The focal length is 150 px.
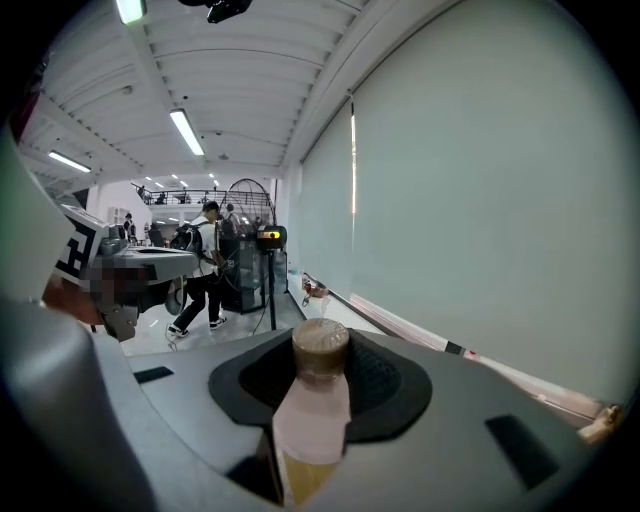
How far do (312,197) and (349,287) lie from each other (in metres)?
1.438

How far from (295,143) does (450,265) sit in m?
2.699

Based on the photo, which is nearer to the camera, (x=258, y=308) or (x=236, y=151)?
(x=258, y=308)

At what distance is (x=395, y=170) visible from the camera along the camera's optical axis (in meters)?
0.791

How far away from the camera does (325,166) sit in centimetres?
170.4

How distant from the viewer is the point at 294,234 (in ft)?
9.100

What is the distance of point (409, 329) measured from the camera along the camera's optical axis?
2.809ft

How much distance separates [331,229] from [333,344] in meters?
1.518

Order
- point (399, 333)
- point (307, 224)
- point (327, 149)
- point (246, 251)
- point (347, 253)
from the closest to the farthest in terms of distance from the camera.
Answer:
point (399, 333), point (347, 253), point (327, 149), point (246, 251), point (307, 224)

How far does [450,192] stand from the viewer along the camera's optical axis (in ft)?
1.688

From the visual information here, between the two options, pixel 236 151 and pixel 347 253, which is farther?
pixel 236 151

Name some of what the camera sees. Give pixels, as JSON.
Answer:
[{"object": "container", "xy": [312, 415]}]

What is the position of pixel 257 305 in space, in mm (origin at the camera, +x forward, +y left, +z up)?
(2045, 947, -794)

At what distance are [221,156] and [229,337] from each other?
114.41 inches

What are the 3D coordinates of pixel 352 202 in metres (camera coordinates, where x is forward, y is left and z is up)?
(1.215, -0.259, 0.415)

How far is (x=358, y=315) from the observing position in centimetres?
124.0

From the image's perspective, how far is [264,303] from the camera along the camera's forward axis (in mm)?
2087

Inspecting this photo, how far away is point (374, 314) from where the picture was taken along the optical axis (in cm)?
113.1
